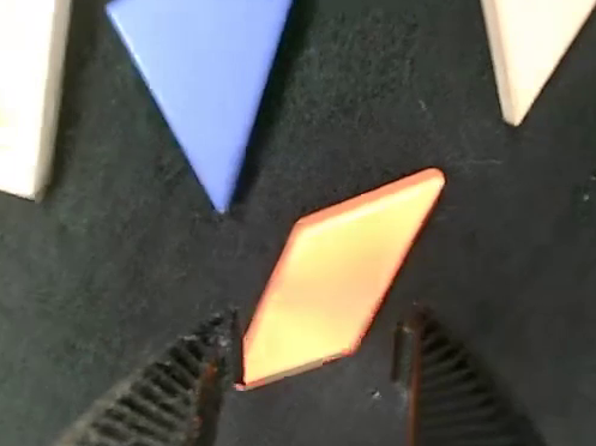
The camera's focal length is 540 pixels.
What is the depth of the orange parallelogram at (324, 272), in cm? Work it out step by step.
Real size ~ 2.9 cm
Endpoints: (282, 249), (382, 303)
Size in pixels = sqrt((382 - 282)**2 + (303 - 249)**2) = 114 px
Distance = focal length * real size / size in pixels = 540 * 2.9 / 114 = 13.7 cm
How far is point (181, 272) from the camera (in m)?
0.139
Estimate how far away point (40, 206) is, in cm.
13.2
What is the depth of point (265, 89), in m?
0.122
